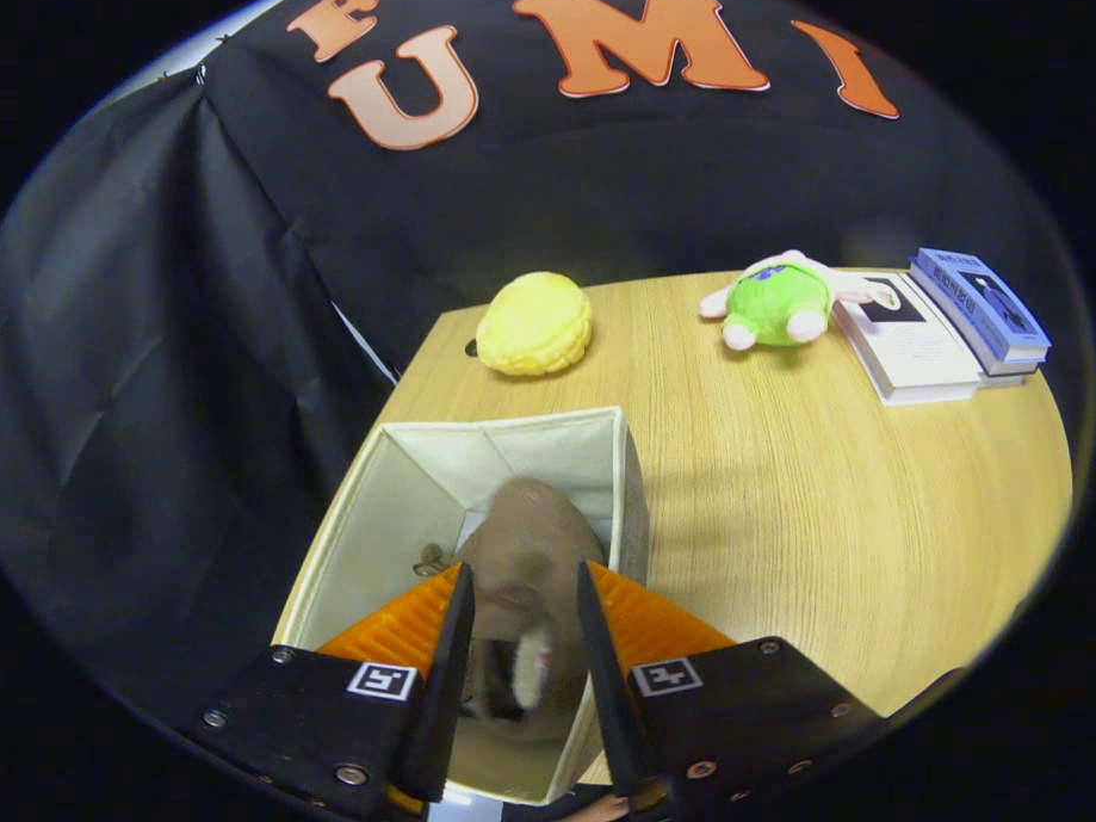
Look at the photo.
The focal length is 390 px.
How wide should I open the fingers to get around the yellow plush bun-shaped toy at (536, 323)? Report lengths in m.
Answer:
0.148 metres
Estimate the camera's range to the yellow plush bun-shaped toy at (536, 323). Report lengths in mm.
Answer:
464 millimetres
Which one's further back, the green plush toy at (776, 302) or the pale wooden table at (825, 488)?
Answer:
the green plush toy
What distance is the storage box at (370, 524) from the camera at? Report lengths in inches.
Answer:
10.3 inches
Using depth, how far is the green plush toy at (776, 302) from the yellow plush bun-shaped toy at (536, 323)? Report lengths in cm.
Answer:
28.5 centimetres
